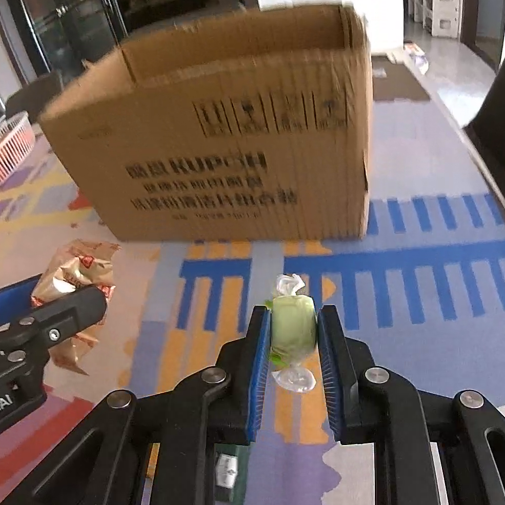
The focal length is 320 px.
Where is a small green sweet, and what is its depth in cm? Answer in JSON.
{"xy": [293, 325], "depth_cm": 11.6}
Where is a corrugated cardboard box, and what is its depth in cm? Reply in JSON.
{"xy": [230, 126], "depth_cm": 16.7}
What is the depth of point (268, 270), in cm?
24.1
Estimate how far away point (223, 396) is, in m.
0.071
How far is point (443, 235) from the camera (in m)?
0.238
